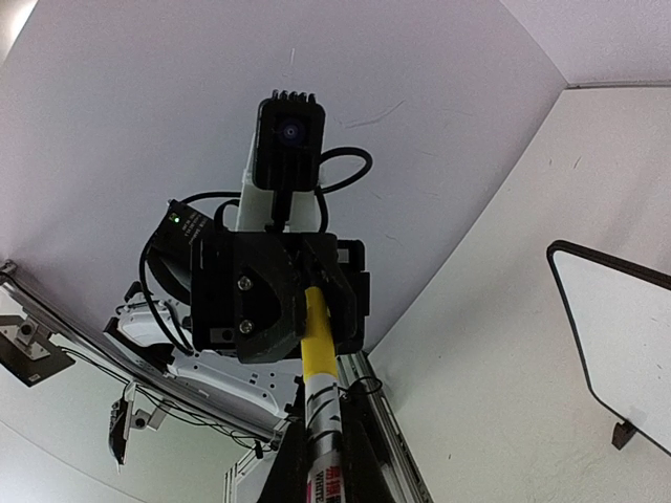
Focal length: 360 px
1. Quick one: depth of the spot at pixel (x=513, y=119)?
63.2 centimetres
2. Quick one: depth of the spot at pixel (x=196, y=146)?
57.0 centimetres
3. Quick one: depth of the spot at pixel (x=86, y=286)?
61.4 centimetres
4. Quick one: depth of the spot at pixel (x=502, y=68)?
59.6 centimetres
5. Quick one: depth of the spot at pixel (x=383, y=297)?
70.7 centimetres
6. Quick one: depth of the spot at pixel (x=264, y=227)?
21.0 centimetres
